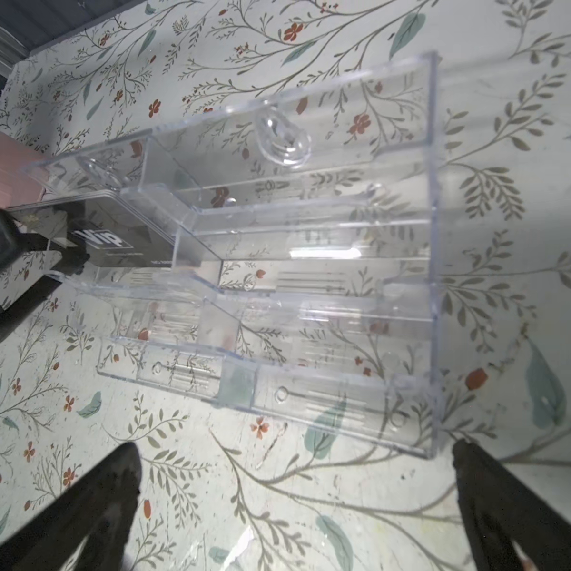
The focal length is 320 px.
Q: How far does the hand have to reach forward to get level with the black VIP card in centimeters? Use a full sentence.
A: For the fingertips to be even with the black VIP card, the arm must advance 7.5cm.
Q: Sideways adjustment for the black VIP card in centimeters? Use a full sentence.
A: The horizontal offset in the image from the tool tip to the black VIP card is 9.5cm left.
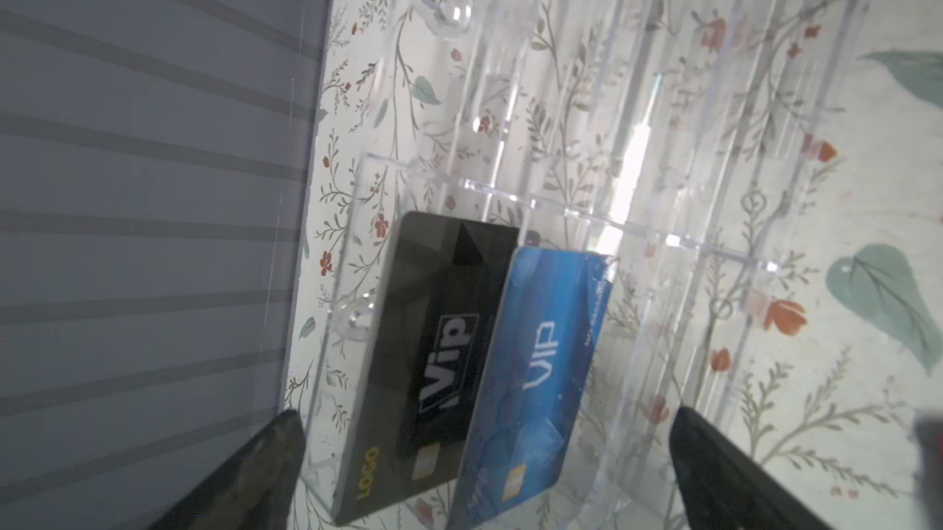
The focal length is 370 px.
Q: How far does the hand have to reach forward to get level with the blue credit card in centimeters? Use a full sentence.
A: For the fingertips to be even with the blue credit card, the arm must advance 2.9cm.
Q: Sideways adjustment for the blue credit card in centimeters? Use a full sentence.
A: The horizontal offset in the image from the tool tip to the blue credit card is 2.3cm right.
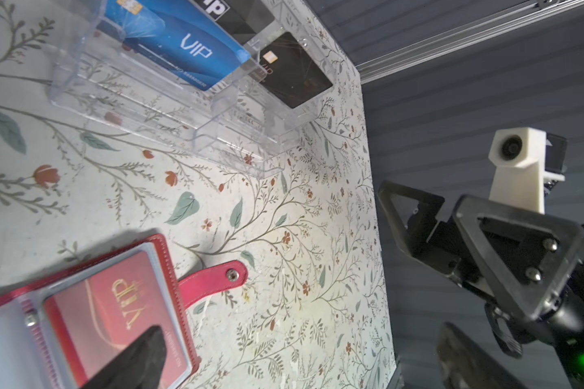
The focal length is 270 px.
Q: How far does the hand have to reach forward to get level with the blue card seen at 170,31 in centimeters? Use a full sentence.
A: For the fingertips to be even with the blue card seen at 170,31, the arm must advance 13.6cm.
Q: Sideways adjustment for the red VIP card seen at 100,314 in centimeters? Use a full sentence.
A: The horizontal offset in the image from the tool tip to the red VIP card seen at 100,314 is 11.2cm left.
